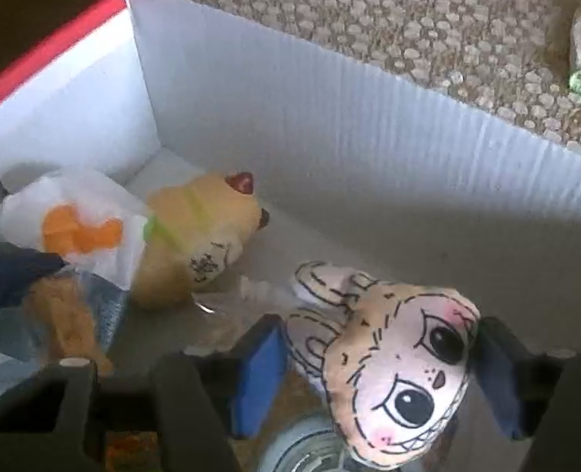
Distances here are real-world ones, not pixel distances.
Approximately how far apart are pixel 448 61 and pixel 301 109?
7.19 inches

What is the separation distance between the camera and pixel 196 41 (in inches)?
9.89

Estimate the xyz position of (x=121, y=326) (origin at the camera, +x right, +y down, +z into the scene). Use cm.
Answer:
(-7.8, 4.1, 25.3)

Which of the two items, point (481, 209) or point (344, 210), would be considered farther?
point (344, 210)

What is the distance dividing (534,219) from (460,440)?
0.10m

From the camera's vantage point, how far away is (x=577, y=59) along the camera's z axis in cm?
35.1

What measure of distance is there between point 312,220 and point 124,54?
0.13m

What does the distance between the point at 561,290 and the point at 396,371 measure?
0.12m

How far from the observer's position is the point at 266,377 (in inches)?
4.51

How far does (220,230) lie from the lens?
250 mm

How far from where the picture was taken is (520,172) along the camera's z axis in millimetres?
186

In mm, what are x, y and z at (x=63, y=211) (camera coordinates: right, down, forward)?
(-91, -9, 216)

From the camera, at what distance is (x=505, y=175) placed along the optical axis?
0.629 ft

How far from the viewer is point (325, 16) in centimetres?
41.4

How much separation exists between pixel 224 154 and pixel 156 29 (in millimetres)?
75

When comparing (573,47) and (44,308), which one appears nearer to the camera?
(44,308)

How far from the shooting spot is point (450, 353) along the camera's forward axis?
12.8cm

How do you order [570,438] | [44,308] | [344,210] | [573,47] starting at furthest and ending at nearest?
[573,47]
[344,210]
[44,308]
[570,438]

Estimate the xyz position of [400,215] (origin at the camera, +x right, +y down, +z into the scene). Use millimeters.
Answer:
(47, -9, 243)

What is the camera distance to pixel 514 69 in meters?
0.36

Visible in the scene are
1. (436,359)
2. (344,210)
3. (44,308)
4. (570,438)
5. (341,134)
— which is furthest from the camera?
(344,210)

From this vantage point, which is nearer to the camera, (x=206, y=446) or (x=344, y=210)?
(x=206, y=446)
